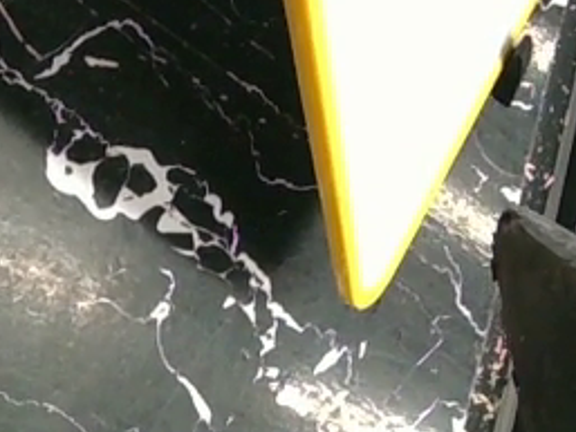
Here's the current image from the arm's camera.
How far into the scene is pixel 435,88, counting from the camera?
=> The distance from the camera to pixel 435,88 is 27.0 centimeters.
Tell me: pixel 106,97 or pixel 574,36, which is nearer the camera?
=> For pixel 106,97 versus pixel 574,36, closer to the camera is pixel 106,97.
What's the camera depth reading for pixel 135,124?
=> Along the camera's viewing axis, pixel 135,124 is 26.6 centimeters out.
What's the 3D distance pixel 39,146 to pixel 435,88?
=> The segment joining pixel 39,146 and pixel 435,88 has a length of 12.1 centimeters.
